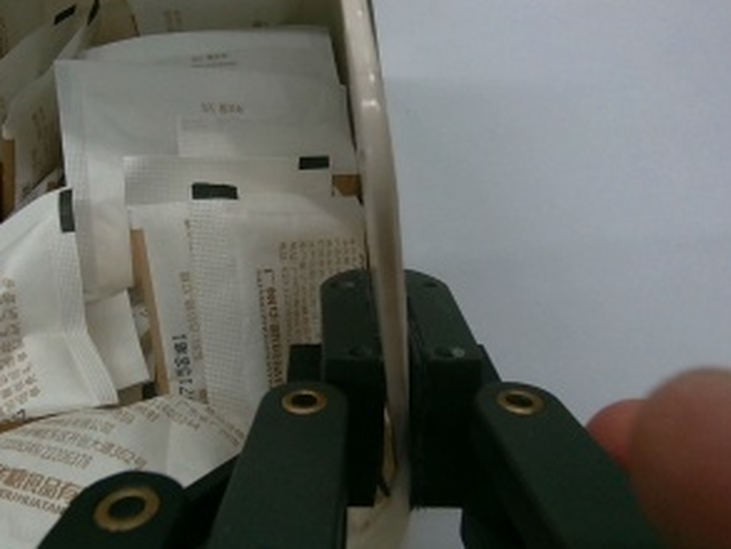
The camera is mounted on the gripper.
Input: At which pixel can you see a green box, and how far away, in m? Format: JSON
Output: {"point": null, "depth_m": null}
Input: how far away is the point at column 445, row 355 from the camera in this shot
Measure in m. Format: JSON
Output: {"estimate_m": 0.076}
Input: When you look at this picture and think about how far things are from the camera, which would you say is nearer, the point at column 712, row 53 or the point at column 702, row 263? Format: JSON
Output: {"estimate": "point at column 702, row 263"}
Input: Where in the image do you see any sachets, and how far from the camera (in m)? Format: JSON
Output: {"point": [233, 270], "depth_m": 0.106}
